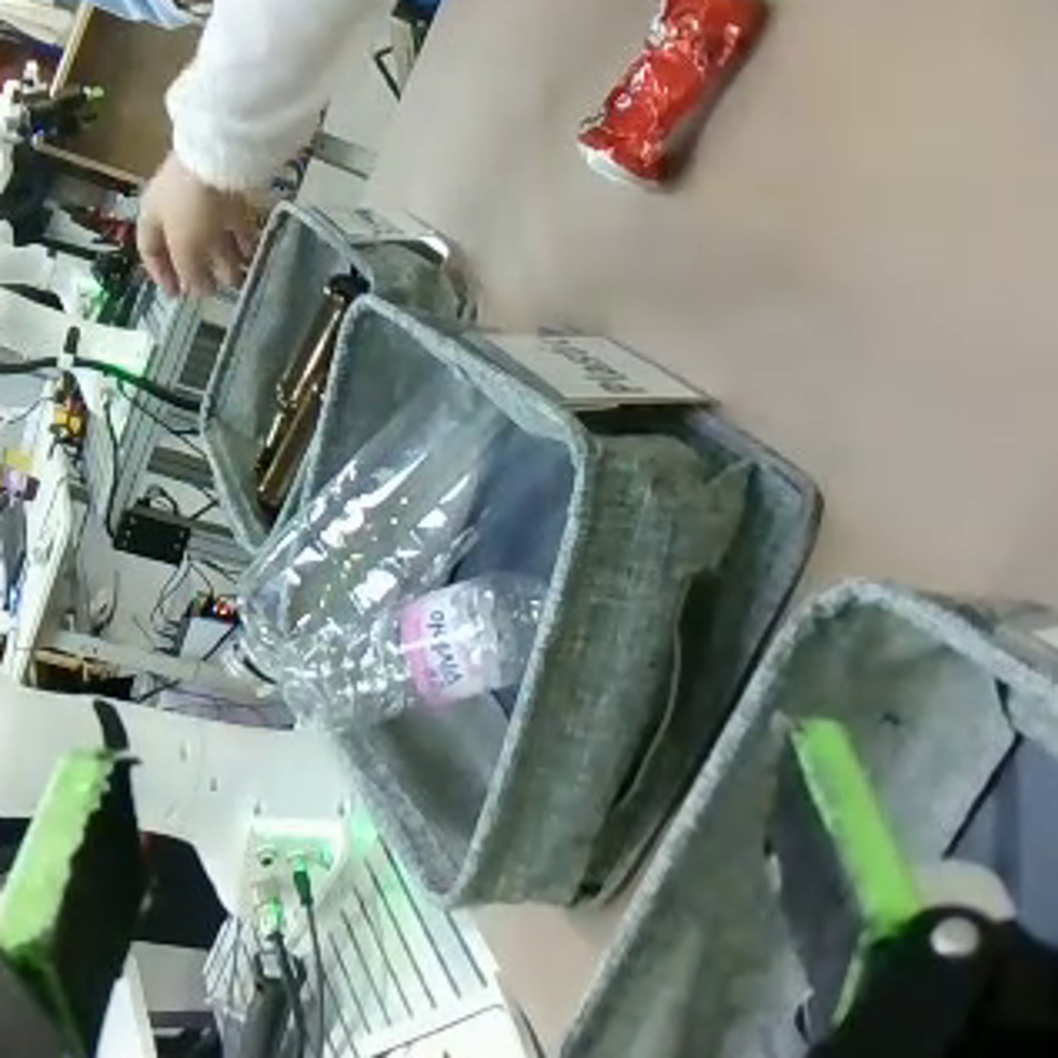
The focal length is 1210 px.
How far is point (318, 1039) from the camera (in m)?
0.965
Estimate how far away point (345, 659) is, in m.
0.619
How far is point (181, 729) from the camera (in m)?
1.036
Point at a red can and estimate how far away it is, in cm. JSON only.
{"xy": [669, 68], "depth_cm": 61.1}
